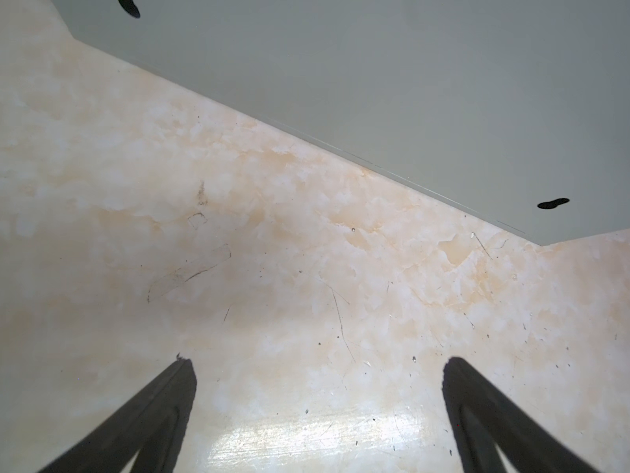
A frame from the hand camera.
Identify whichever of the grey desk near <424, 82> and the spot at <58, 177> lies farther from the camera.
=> spot at <58, 177>
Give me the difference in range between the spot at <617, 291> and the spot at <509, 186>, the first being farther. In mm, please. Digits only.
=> 96
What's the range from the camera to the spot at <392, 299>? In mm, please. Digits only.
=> 256
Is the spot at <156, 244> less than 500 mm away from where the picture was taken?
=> Yes
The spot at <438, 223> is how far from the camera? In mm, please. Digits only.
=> 287
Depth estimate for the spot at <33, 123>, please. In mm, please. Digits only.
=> 211
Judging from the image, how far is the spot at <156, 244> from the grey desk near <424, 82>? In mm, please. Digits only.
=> 230
